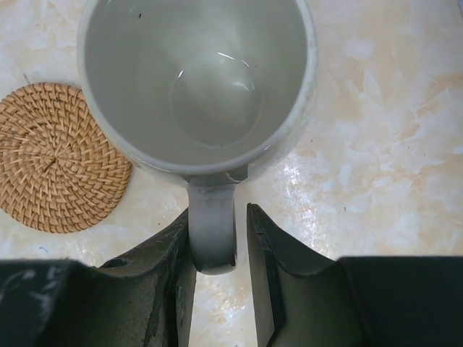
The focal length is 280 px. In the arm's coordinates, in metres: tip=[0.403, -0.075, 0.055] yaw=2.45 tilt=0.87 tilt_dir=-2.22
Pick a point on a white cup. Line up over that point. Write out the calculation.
White cup: at (198, 87)
Where the gripper would land: (224, 214)
Error right in the image ≈ -0.016 m
Error up in the image ≈ 0.071 m
Image right, in the arm's axes = (cos(yaw), sin(yaw)) = (cos(2.45), sin(2.45)) = (-0.770, 0.638)
Image up, in the arm's axes = (-sin(yaw), cos(yaw)) = (-0.638, -0.770)
Move = error right * image right + error up * image up = -0.016 * (-0.770, 0.638) + 0.071 * (-0.638, -0.770) = (-0.033, -0.065) m
Target = tip + move = (0.403, -0.075) + (-0.033, -0.065) = (0.370, -0.140) m
Length of the move = sqrt((-0.033)^2 + (-0.065)^2) = 0.073 m
Lined up before moving (within 0.02 m)? 0.073 >= 0.02, so no
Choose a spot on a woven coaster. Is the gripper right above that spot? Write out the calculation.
Woven coaster: at (65, 176)
Where the gripper would land: (224, 214)
Error right in the image ≈ -0.106 m
Error up in the image ≈ 0.018 m
Image right, in the arm's axes = (cos(yaw), sin(yaw)) = (cos(2.45), sin(2.45)) = (-0.770, 0.638)
Image up, in the arm's axes = (-sin(yaw), cos(yaw)) = (-0.638, -0.770)
Move = error right * image right + error up * image up = -0.106 * (-0.770, 0.638) + 0.018 * (-0.638, -0.770) = (0.070, -0.081) m
Target = tip + move = (0.403, -0.075) + (0.070, -0.081) = (0.473, -0.156) m
Length of the move = sqrt(0.070^2 + (-0.081)^2) = 0.107 m
Lined up (within 0.02 m)? 0.107 >= 0.02, so no
